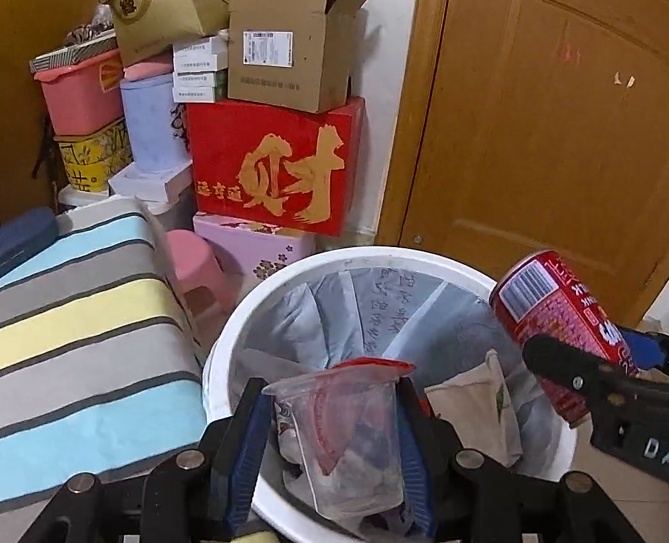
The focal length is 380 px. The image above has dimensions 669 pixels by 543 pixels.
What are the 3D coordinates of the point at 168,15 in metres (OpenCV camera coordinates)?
(-0.336, -0.529, 0.580)

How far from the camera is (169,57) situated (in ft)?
2.36

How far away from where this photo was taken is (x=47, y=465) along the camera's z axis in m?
0.15

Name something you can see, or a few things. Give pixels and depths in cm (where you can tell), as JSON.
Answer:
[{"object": "clear plastic cup", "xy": [347, 448]}, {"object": "wooden door", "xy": [581, 106], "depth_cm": 64.6}, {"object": "red milk drink can", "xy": [544, 315], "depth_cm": 15.9}, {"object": "striped sheet", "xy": [19, 351], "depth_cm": 19.8}, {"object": "white trash bin", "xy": [238, 326], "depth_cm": 23.5}, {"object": "pink stool", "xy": [199, 265], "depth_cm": 79.0}]

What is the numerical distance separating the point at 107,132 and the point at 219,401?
3.074 ft

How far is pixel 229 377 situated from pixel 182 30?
2.405ft

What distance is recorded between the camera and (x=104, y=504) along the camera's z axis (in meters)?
0.06

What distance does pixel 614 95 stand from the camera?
596mm

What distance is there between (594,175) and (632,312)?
20.05 inches

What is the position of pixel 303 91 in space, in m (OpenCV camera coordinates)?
(-0.060, -0.351, 0.670)

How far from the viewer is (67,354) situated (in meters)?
0.21

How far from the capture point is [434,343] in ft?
1.07

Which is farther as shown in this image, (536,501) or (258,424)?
(258,424)

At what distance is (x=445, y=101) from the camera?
0.75 meters

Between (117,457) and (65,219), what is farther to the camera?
(65,219)

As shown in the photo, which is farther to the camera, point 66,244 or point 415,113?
point 415,113

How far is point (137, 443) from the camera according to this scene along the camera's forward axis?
170 millimetres

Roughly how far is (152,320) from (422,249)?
85.6 centimetres
